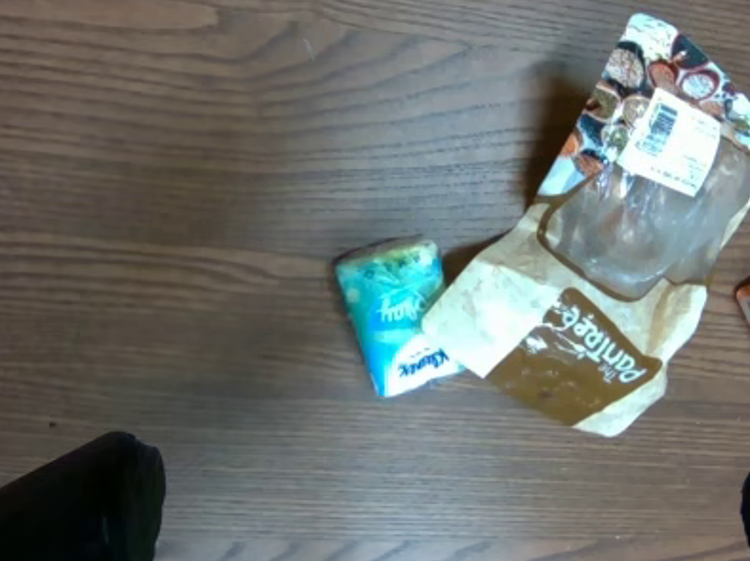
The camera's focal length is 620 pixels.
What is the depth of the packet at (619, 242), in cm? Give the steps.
Physical size ≈ 18.8 cm
Edges: (515, 396), (729, 82)
Size in the image = √((729 − 515)² + (396 − 82)²) = 380 px
Depth = focal length × physical size / size in the image = 620 × 18.8 / 380 = 30.7 cm
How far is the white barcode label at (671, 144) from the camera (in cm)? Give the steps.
Physical size ≈ 3.8 cm
Edges: (657, 180), (687, 105)
Size in the image = √((687 − 657)² + (180 − 105)²) = 81 px
Depth = focal length × physical size / size in the image = 620 × 3.8 / 81 = 29.1 cm
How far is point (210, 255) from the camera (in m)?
0.322
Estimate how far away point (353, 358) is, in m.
0.341
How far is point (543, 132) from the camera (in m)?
0.346
